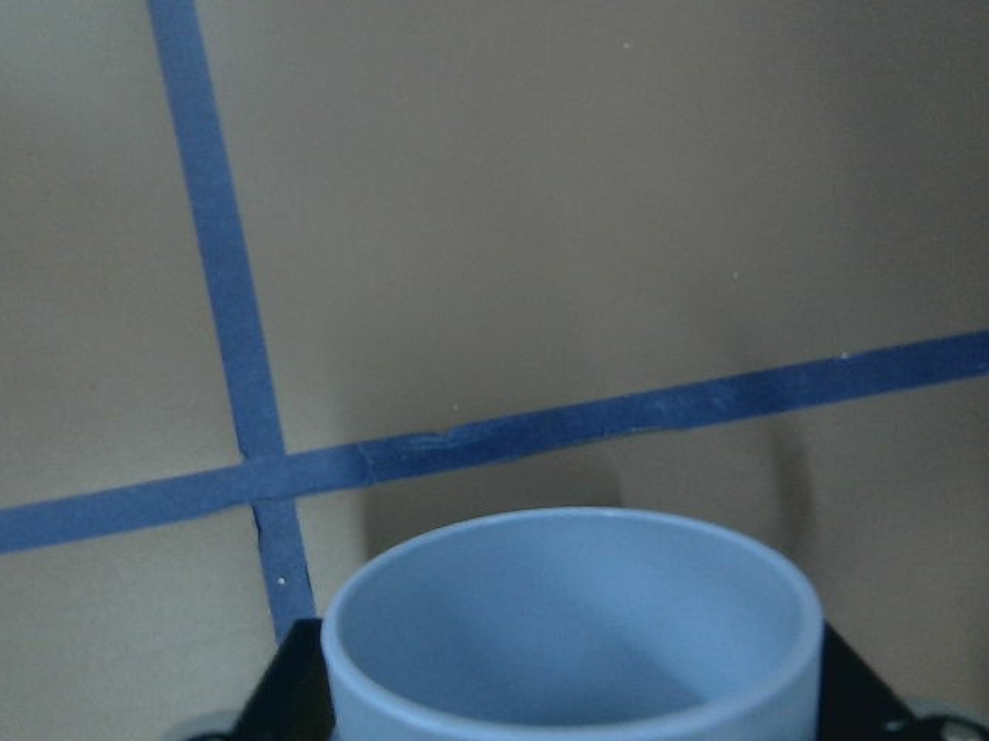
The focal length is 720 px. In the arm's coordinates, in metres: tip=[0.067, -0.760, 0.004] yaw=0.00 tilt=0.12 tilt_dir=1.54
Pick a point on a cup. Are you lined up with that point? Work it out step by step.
Cup: at (564, 624)
Going straight down, the gripper lands at: (551, 630)
Error right in the picture ≈ 0.002 m
Error up in the picture ≈ 0.006 m
Picture right, in the arm's axes = (cos(yaw), sin(yaw)) = (cos(0.00), sin(0.00)) = (1.000, 0.000)
Picture up, in the arm's axes = (-sin(yaw), cos(yaw)) = (0.000, 1.000)
Move = error right × picture right + error up × picture up = 0.002 × (1.000, 0.000) + 0.006 × (0.000, 1.000) = (0.002, 0.006) m
Goal = tip + move = (0.067, -0.760) + (0.002, 0.006) = (0.069, -0.754) m
Distance to move = √(0.002² + 0.006²) = 0.006 m
Lined up (within 0.02 m)? 0.006 < 0.02, so yes
